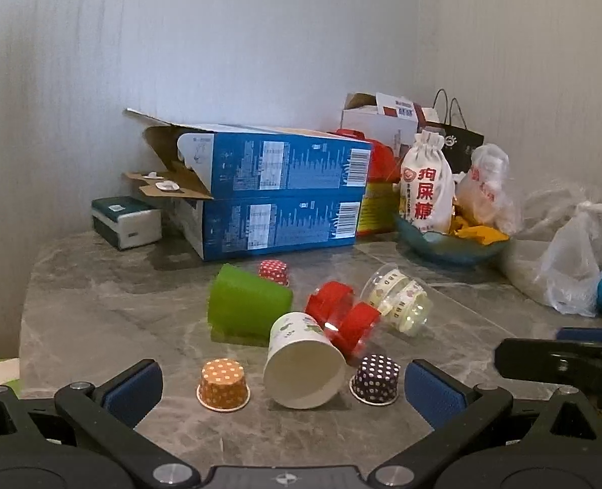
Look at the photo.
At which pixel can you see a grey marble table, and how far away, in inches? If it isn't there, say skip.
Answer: column 91, row 301, 16 inches
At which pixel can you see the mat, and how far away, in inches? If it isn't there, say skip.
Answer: skip
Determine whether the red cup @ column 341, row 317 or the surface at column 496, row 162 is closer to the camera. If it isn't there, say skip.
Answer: The red cup @ column 341, row 317.
